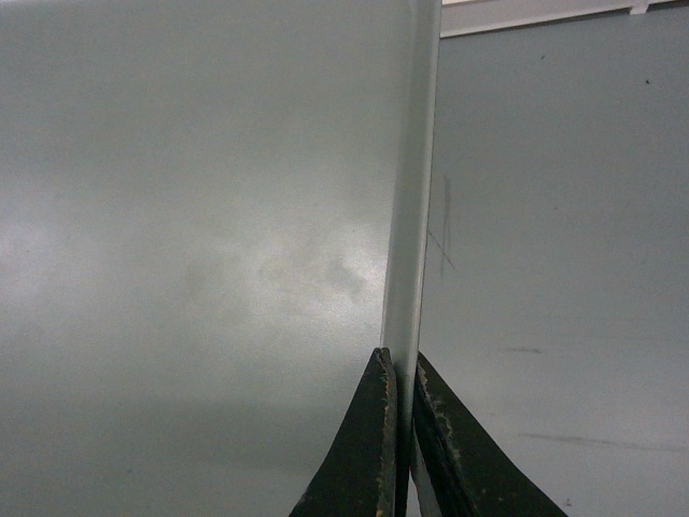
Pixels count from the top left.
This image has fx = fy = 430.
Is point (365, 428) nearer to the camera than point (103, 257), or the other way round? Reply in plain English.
Pretty sure it's point (365, 428).
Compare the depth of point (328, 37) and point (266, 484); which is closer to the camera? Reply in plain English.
Point (266, 484) is nearer the lens.
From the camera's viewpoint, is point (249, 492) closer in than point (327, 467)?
no
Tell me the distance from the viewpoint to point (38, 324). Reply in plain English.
I'd estimate 12.8 cm.
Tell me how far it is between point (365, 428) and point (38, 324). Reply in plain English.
Best guess: 11.1 cm.
